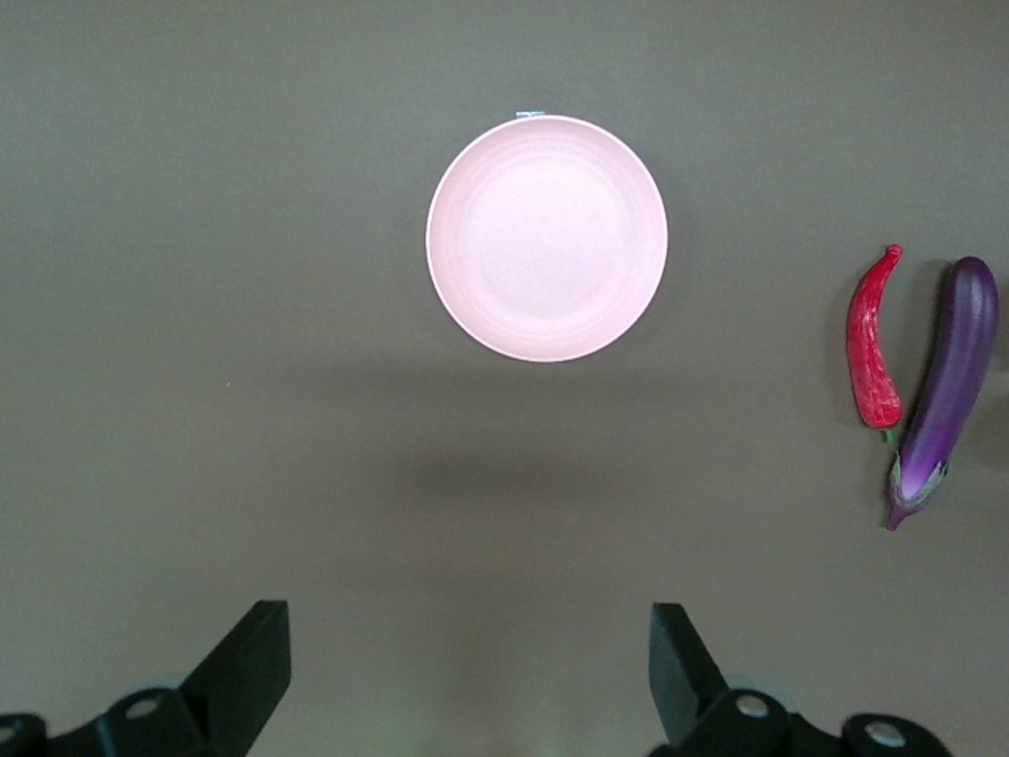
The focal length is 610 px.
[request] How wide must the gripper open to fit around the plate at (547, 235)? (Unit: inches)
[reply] 7.7 in
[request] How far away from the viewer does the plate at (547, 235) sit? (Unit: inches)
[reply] 20.1 in
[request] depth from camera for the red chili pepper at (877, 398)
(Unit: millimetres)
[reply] 536 mm
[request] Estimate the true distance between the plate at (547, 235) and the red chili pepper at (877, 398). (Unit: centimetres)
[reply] 32.4 cm
